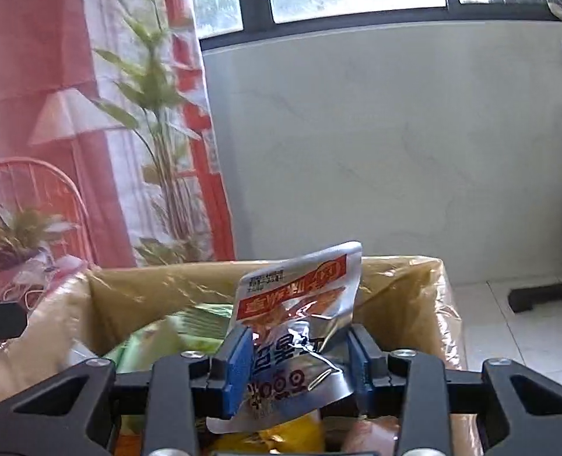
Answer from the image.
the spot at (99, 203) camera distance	1.094 metres
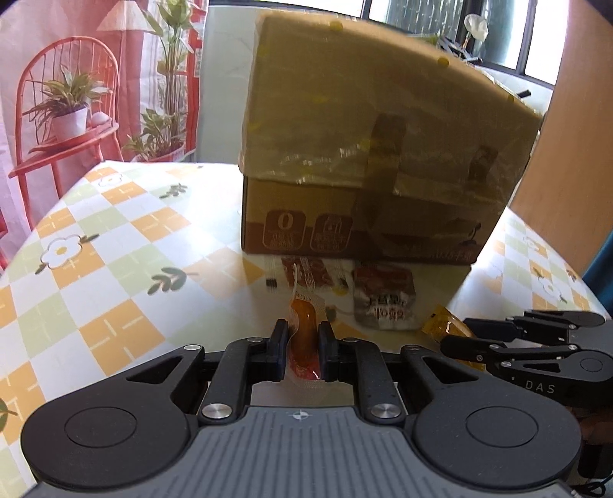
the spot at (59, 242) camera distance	0.237 metres
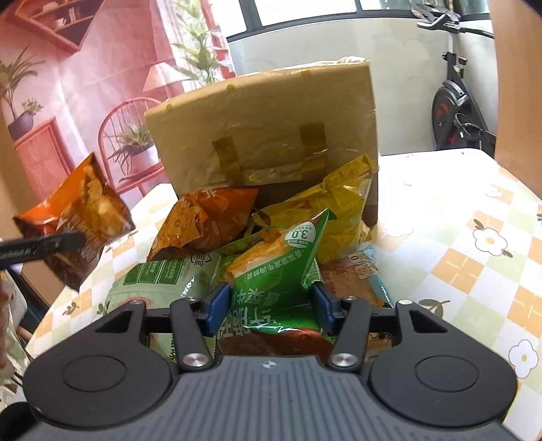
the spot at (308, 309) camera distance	0.126 metres
